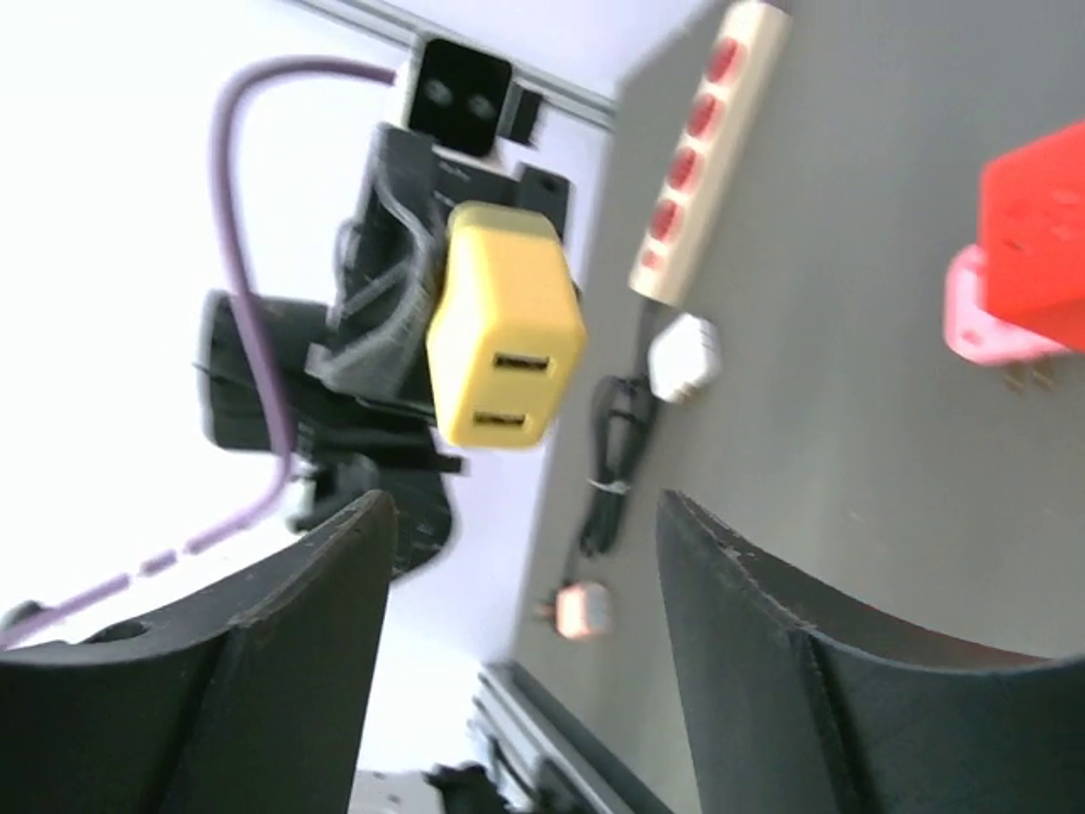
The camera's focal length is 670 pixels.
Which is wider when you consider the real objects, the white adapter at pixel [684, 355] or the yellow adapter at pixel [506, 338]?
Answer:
The white adapter.
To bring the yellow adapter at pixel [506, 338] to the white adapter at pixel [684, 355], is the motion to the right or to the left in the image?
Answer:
Right.
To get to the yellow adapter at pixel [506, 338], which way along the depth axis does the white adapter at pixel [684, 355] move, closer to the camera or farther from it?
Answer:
Closer.
